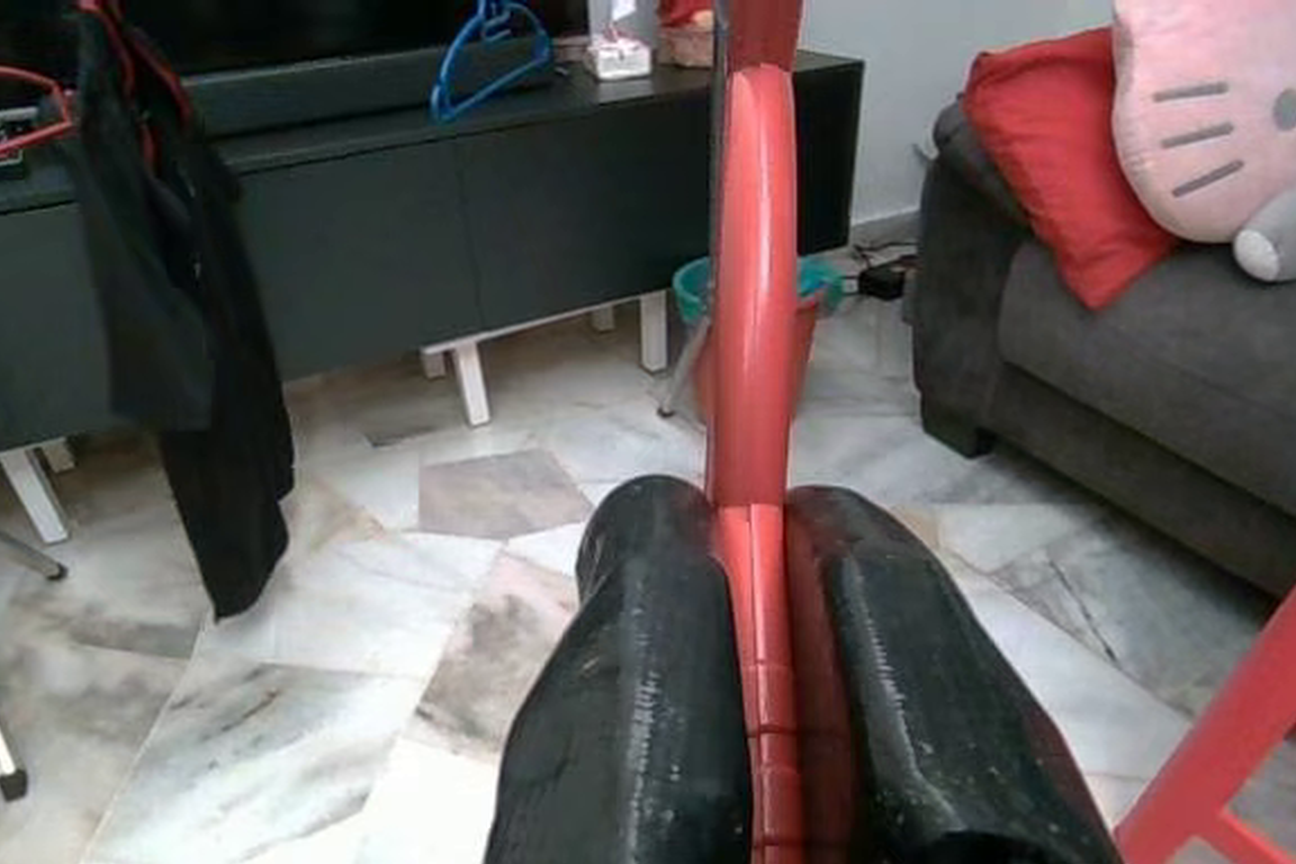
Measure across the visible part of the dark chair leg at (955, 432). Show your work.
True size: about 11.8 cm
Opposite edges: (921, 413), (988, 450)
Apparent size = sqrt((988 - 921)^2 + (450 - 413)^2) = 77 px
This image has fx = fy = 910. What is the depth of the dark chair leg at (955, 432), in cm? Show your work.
Depth = focal length * true size / apparent size = 910 * 11.8 / 77 = 139.5 cm
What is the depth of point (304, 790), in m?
1.018
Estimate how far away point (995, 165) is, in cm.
115.4
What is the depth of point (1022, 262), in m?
1.179
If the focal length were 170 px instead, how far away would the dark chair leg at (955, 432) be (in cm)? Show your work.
Depth = focal length * true size / apparent size = 170 * 11.8 / 77 = 26.1 cm
